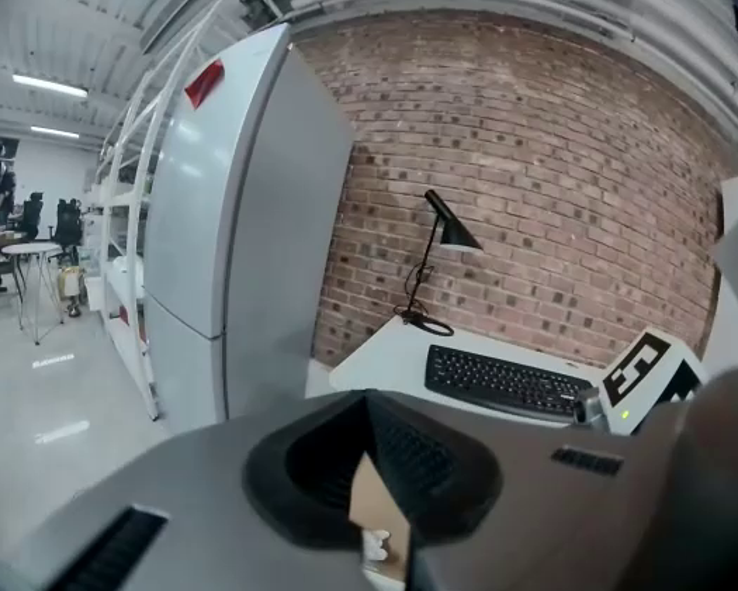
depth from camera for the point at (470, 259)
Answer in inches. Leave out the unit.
31.1

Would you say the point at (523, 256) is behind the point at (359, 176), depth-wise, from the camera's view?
nope

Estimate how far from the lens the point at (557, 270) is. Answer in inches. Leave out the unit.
26.9

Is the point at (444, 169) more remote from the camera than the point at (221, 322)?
yep

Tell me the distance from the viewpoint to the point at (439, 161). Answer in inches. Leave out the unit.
30.4

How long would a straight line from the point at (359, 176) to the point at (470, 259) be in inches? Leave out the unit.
23.8

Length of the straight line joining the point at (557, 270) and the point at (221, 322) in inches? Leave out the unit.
45.2

